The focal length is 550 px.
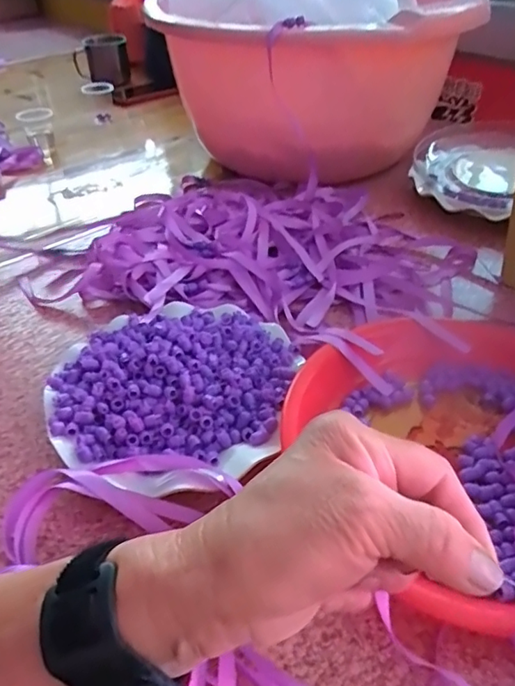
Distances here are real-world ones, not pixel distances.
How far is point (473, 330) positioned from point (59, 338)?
347mm

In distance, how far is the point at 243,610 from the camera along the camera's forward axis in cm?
19.9

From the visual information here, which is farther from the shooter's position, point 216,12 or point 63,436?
point 216,12

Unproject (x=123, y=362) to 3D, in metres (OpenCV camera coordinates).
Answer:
(-0.096, 0.014, 0.393)

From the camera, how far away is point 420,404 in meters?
0.390

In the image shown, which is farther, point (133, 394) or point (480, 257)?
point (480, 257)

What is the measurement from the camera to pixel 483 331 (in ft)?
1.454

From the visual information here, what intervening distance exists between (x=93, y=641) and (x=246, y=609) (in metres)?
0.058

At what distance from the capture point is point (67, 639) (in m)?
0.207

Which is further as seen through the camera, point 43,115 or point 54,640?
point 43,115

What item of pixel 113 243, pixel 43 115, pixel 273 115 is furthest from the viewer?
pixel 43 115

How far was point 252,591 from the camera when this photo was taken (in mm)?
194

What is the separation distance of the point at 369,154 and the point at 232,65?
0.199 m

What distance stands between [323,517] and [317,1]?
1.765ft

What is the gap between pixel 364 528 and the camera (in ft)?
0.643

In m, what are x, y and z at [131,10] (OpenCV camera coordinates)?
(-0.278, -0.737, 1.210)

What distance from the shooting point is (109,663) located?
20.6 centimetres

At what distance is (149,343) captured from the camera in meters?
0.404

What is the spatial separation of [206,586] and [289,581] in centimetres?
3.0

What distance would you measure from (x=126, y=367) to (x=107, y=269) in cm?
14.6

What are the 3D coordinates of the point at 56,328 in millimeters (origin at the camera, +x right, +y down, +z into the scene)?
(-178, -13, 484)

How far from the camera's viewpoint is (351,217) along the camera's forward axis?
592 millimetres

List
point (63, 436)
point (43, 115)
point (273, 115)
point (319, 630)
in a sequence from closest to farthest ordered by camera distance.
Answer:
point (319, 630) < point (63, 436) < point (273, 115) < point (43, 115)
